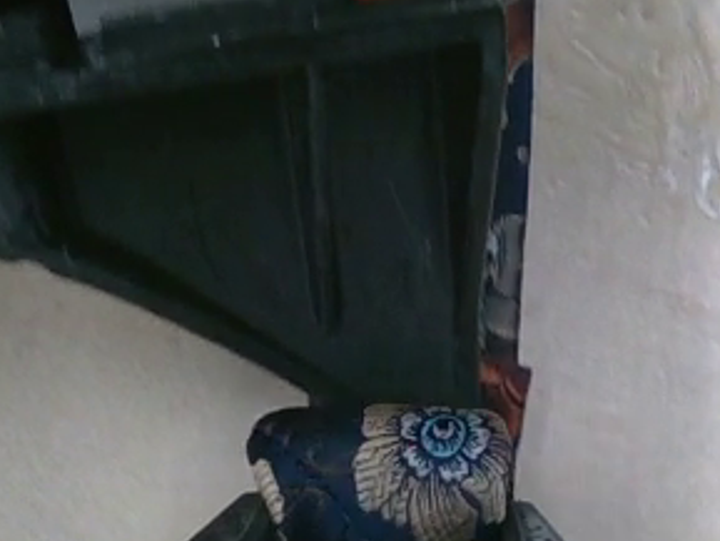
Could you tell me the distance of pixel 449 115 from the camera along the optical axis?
14.2 centimetres

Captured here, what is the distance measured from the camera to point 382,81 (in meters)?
0.139

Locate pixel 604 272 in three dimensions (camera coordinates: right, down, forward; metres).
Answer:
(0.047, 0.001, 0.202)

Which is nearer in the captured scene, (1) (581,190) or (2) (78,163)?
(2) (78,163)

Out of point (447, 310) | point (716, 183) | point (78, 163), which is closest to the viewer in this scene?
point (78, 163)

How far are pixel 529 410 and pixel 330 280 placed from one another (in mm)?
61

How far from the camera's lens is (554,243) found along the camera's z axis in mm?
204

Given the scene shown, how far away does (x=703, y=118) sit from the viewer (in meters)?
0.207

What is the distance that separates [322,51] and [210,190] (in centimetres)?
2.9

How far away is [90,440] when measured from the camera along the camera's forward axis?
0.660 feet

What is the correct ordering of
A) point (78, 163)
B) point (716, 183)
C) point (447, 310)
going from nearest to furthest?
point (78, 163) → point (447, 310) → point (716, 183)

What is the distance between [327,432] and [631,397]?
2.80 inches

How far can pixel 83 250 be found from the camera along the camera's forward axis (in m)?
0.142

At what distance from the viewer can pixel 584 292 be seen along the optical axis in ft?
0.660

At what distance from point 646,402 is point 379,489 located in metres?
0.073

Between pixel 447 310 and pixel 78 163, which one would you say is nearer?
pixel 78 163

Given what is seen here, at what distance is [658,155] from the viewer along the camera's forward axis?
8.12 inches

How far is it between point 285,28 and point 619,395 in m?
0.106

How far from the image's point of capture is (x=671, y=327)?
0.198m

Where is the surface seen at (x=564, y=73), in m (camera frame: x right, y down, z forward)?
(0.040, -0.038, 0.211)

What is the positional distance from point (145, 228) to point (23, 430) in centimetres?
7.5

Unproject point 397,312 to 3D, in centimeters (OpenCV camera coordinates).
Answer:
(0.6, 0.6, 16.0)
